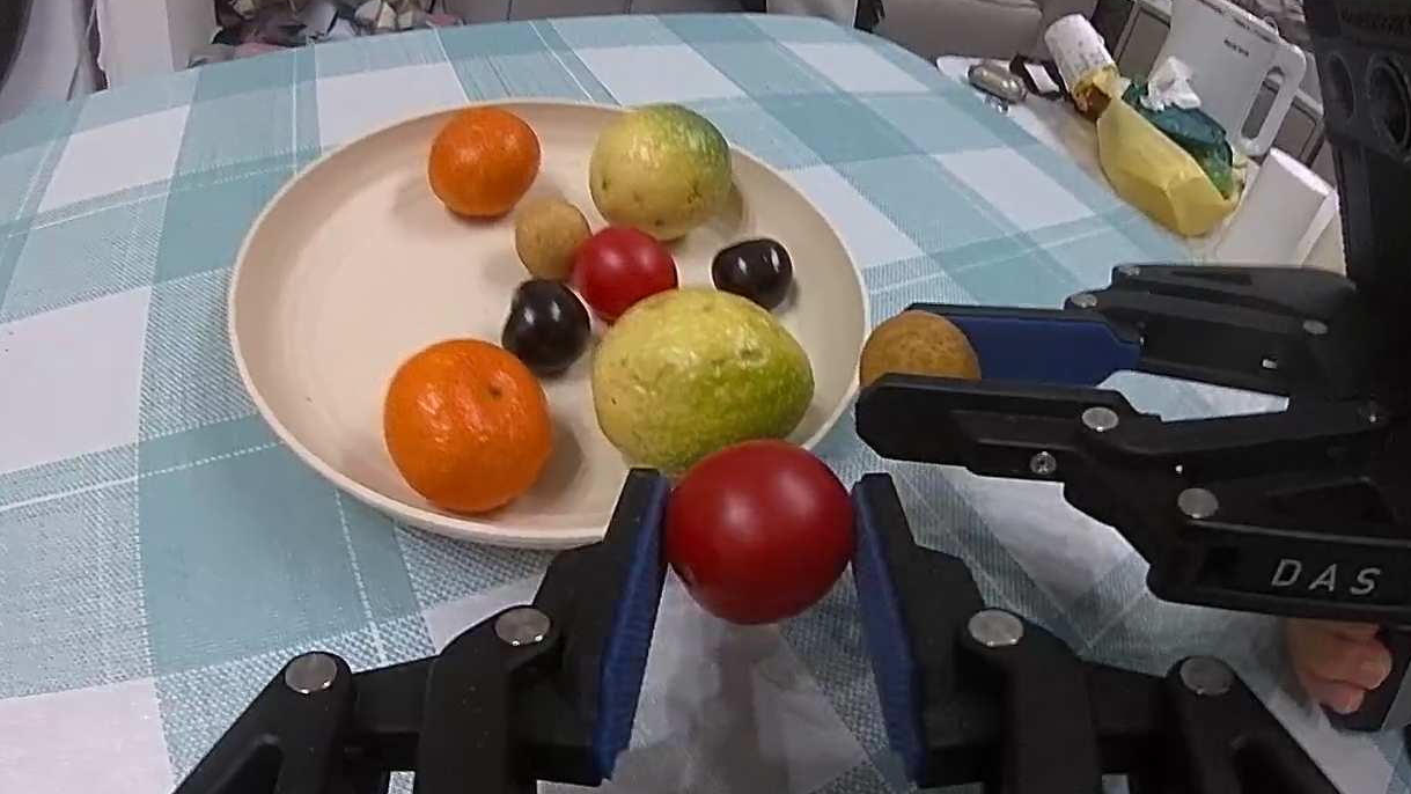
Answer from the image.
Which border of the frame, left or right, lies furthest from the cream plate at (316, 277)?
Right.
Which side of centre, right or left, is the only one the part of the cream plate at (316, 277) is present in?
Left.
